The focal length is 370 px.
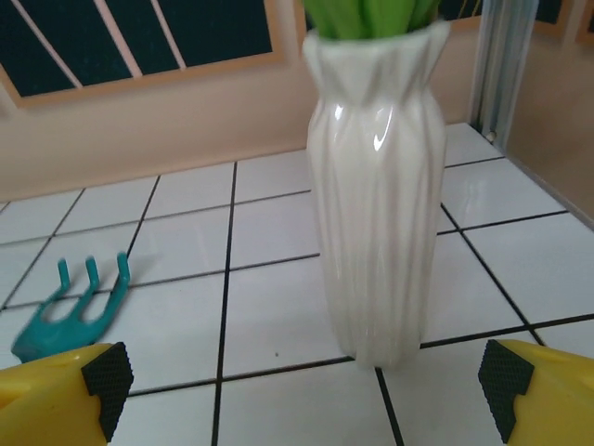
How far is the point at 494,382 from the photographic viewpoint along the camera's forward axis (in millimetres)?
88

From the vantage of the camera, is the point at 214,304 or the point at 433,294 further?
the point at 214,304

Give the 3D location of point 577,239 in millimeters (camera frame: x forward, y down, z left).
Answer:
(282, 10, -218)

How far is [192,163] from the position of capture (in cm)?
50.1

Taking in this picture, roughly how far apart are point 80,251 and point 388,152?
0.34 meters

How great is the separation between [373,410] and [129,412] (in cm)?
14.9

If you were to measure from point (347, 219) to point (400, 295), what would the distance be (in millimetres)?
52

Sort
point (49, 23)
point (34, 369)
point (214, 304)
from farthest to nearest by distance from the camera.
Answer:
point (49, 23)
point (214, 304)
point (34, 369)

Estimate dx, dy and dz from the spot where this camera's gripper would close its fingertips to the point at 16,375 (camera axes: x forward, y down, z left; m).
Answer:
(-0.019, -0.004, 0.059)

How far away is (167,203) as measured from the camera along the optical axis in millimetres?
413

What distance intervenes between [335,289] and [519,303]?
140mm

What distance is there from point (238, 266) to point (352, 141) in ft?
0.67

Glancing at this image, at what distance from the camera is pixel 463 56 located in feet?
1.49

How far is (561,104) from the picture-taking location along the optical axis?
0.37m

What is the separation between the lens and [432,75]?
0.46 metres

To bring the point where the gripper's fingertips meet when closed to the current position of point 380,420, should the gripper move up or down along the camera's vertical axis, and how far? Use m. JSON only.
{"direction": "down", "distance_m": 0.072}

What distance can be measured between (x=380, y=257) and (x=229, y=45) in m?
0.36

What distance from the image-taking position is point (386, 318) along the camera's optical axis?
0.19 meters

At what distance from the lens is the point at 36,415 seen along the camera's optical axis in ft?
0.21

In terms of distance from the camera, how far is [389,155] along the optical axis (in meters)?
0.14

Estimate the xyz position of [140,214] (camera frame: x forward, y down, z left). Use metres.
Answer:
(0.402, -0.014, 0.172)

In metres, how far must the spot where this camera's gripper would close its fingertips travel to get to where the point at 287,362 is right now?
0.15

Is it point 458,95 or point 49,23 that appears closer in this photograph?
point 49,23

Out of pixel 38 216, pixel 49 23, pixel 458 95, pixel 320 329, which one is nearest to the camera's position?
pixel 320 329

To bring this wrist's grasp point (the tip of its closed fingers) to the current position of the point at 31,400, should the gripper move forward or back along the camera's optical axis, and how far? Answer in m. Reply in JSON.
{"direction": "back", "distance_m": 0.028}

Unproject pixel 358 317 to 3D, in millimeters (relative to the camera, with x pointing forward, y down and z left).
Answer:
(198, 49, -33)

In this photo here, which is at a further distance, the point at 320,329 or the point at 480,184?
the point at 480,184
